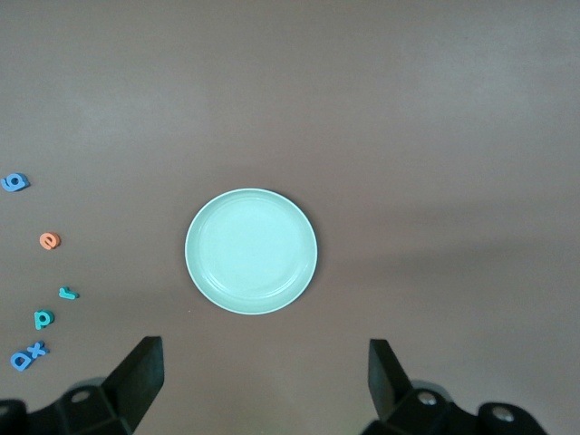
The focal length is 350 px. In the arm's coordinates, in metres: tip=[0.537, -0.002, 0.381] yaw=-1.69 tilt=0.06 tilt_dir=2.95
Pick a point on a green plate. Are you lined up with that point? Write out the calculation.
Green plate: at (250, 242)
Going straight down, the gripper lands at: (283, 215)
Error right in the image ≈ -0.051 m
Error up in the image ≈ -0.043 m
Image right, in the arm's axes = (cos(yaw), sin(yaw)) = (cos(-1.69), sin(-1.69)) = (-0.119, -0.993)
Image up, in the arm's axes = (-sin(yaw), cos(yaw)) = (0.993, -0.119)
Move = error right · image right + error up · image up = -0.051 · (-0.119, -0.993) + (-0.043) · (0.993, -0.119) = (-0.037, 0.056) m
Goal = tip + move = (0.537, -0.002) + (-0.037, 0.056) = (0.500, 0.054) m
Length of the move = √((-0.037)² + 0.056²) = 0.067 m
Lined up (within 0.02 m)? 0.067 ≥ 0.02, so no
